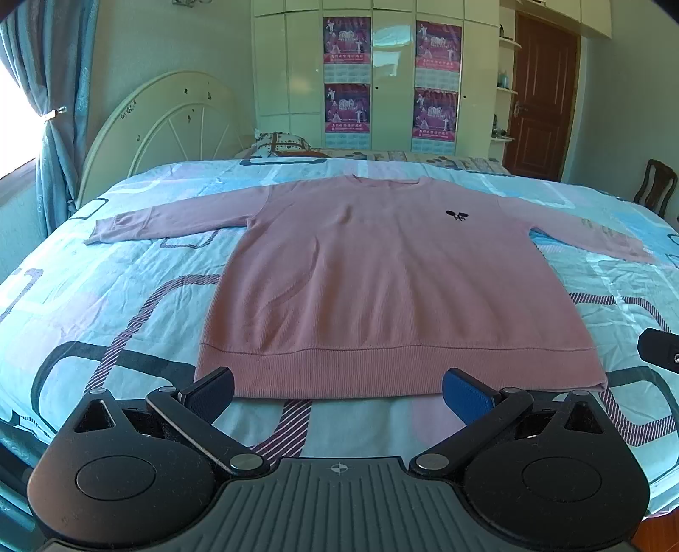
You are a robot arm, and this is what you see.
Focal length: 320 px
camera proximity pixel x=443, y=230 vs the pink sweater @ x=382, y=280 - the pink sweater @ x=382, y=280
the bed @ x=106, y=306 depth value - 36.1 cm
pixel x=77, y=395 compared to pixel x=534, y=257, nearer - pixel x=77, y=395
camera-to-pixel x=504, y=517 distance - 4.0 cm
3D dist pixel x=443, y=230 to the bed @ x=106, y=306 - 54.0 cm
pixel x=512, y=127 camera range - 264.5 cm
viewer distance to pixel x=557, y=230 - 52.6 cm
